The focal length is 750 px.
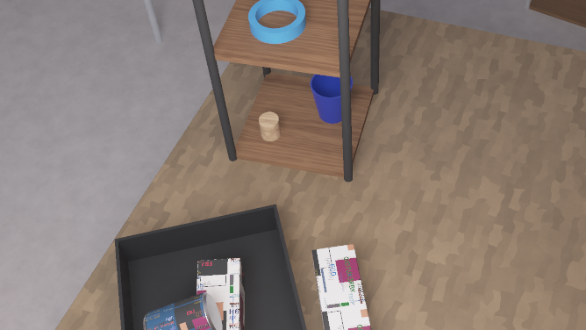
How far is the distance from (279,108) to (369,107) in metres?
0.19

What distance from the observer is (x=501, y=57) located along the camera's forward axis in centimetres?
165.1

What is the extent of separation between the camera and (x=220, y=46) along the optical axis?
4.309 feet

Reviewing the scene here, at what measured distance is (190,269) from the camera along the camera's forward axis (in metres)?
1.37

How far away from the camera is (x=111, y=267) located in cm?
139.1

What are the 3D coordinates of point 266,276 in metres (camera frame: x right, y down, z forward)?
(-0.049, 0.202, 1.351)

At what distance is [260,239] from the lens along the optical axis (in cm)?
140.2

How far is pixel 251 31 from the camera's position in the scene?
1.33m

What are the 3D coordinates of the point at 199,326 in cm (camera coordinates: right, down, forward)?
(-14.6, 25.3, 115.9)

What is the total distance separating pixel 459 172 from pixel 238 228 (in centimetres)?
44.6

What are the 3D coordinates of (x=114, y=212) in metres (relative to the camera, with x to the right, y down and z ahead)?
(-0.563, 0.151, 2.329)

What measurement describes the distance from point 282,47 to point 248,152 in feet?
0.96

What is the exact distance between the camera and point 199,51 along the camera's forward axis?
2.76 metres

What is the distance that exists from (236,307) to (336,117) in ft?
1.58

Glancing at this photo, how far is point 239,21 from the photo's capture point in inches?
53.21

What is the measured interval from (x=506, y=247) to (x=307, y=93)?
530mm

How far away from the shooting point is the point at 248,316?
51.31 inches
